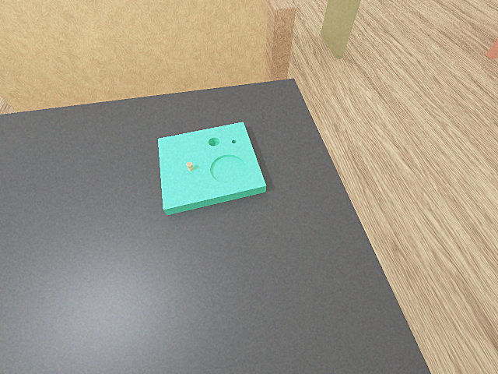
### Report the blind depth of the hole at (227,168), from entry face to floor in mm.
roughly 5 mm

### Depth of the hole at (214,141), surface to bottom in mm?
roughly 13 mm

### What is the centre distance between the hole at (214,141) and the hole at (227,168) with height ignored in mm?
roughly 59 mm

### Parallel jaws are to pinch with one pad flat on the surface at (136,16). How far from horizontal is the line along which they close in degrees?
roughly 0 deg

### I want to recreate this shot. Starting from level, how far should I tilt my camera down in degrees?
roughly 58 deg

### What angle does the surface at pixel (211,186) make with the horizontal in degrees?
roughly 0 deg

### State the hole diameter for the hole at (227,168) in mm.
roughly 53 mm

